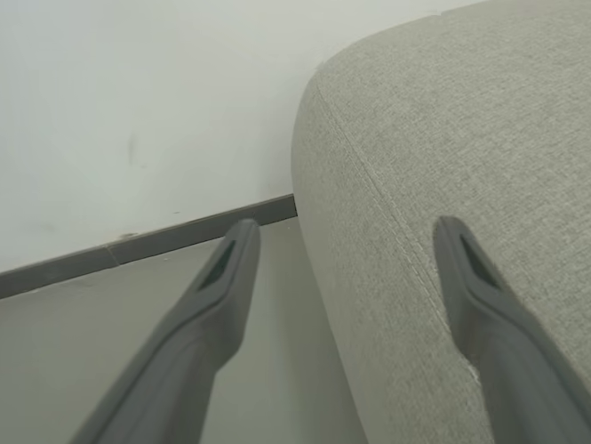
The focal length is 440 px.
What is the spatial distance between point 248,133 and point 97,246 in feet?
1.02

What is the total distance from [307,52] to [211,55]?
0.12 m

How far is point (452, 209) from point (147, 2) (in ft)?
1.60

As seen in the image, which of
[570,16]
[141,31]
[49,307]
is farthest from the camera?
[49,307]

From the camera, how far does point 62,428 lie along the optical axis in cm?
55.0

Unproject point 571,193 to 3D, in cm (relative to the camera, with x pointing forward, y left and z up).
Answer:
(17.1, -11.2, 1.2)

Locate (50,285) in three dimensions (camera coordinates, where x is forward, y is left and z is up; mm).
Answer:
(758, 407, -106)

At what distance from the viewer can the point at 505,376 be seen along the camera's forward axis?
6.8 cm

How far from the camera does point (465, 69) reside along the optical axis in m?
0.26

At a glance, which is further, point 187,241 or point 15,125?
point 187,241

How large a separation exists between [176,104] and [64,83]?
0.441ft

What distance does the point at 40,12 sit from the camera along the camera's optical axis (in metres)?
0.53

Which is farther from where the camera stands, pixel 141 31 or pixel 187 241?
pixel 187 241

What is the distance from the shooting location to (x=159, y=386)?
0.233ft

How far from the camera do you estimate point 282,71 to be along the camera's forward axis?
0.61 m

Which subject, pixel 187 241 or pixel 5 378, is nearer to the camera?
pixel 5 378

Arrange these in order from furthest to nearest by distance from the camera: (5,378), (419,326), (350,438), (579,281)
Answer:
(5,378) → (350,438) → (419,326) → (579,281)

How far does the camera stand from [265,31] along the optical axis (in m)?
0.58

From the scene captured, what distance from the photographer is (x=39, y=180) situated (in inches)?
25.70

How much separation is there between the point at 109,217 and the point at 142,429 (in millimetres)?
697

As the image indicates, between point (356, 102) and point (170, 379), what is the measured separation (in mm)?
258

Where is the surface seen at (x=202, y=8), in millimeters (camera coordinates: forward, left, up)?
(552, 109, 254)

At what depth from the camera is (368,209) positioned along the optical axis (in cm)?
24.5
